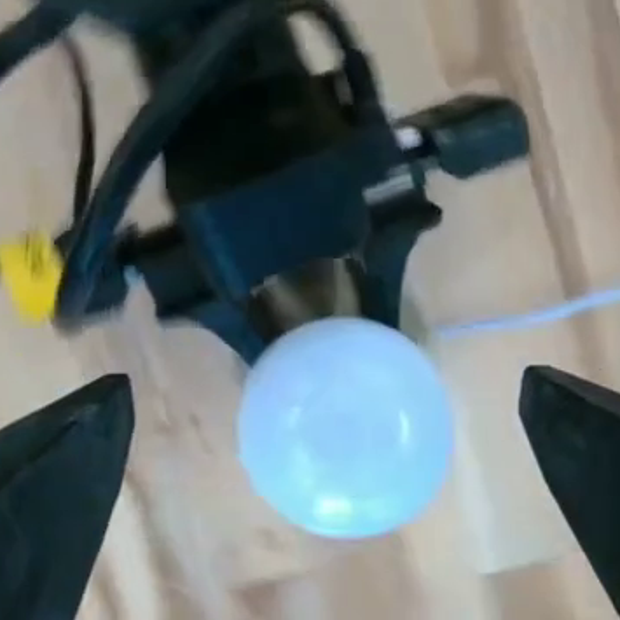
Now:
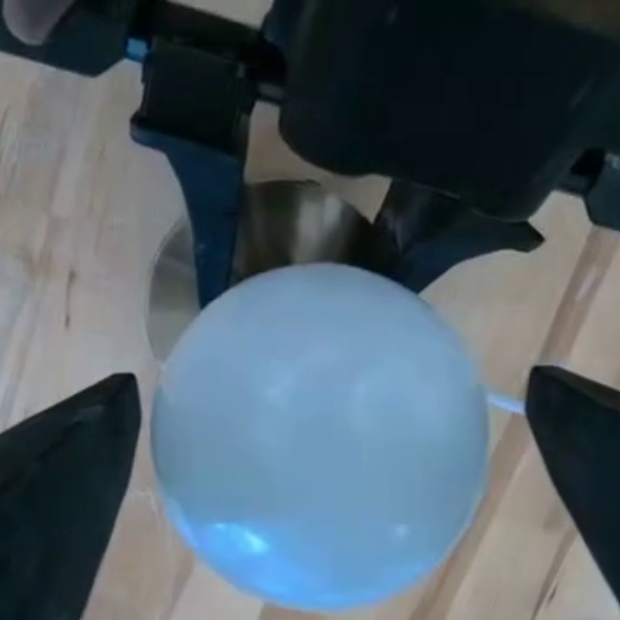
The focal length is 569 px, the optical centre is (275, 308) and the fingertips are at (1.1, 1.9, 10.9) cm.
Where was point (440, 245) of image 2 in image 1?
[382, 257]
